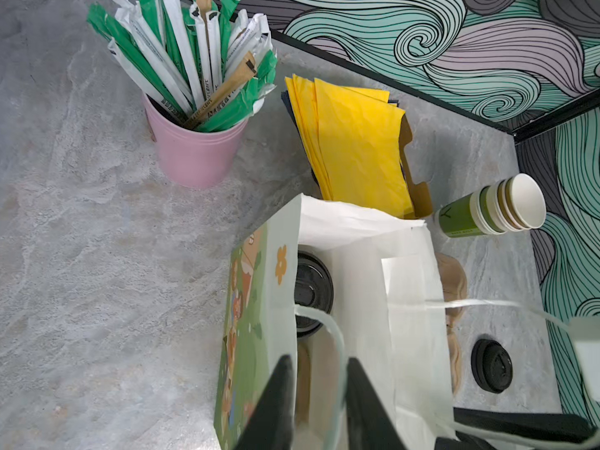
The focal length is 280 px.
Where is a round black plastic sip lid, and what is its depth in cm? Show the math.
Position in the image: (493, 370)
Endpoints: (471, 366), (512, 366)
Size in pixels = 512 - 471 = 41 px
Real size ≈ 8.4 cm
Distance = focal length * real size / size in pixels = 280 * 8.4 / 41 = 57.4 cm
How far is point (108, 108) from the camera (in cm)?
38.8
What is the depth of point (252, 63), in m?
0.23
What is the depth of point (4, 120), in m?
0.34
